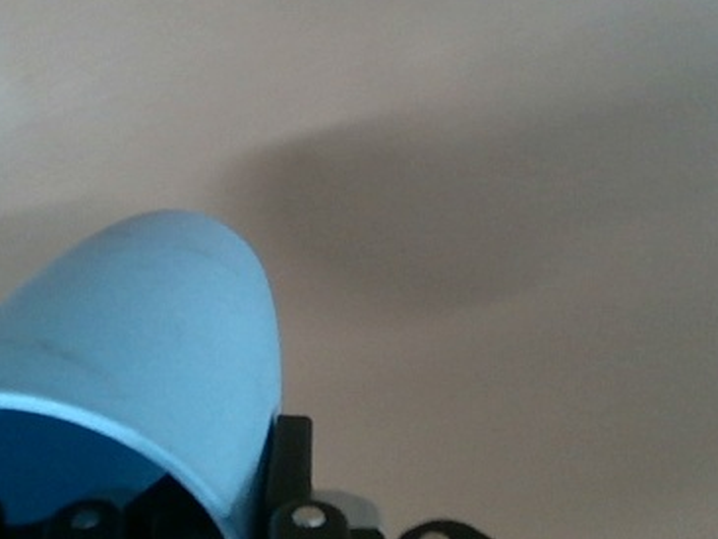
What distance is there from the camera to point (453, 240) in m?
0.313

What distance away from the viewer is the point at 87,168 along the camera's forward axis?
28.7 centimetres

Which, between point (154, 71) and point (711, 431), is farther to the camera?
point (711, 431)

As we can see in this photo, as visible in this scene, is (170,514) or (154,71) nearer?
(170,514)

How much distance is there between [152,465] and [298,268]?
0.130m

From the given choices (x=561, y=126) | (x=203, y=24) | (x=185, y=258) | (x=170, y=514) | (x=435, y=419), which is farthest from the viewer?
(x=435, y=419)

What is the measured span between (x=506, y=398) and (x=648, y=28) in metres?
0.161

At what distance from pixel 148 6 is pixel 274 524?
21.3 centimetres

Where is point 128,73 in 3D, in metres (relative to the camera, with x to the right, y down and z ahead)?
(-0.087, -0.074, 0.278)

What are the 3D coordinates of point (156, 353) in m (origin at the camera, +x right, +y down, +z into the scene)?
(-0.035, 0.014, 0.131)

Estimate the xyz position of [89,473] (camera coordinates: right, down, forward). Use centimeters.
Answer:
(-6.5, 4.9, 18.3)

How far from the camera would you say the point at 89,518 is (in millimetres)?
114

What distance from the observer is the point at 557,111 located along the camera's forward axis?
30.2 centimetres

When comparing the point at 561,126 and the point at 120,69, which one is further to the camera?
the point at 561,126

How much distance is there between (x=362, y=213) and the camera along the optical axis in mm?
305

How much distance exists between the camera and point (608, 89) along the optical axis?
0.301m

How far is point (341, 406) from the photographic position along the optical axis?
1.080 ft

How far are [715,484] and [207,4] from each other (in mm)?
302

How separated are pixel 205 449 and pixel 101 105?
0.196 meters

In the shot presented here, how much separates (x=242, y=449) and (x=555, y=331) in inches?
8.71

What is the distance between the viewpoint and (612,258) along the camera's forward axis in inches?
12.72

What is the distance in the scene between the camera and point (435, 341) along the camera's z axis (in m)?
0.325

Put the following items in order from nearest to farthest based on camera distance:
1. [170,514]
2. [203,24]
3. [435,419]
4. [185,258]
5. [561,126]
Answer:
[170,514] → [185,258] → [203,24] → [561,126] → [435,419]
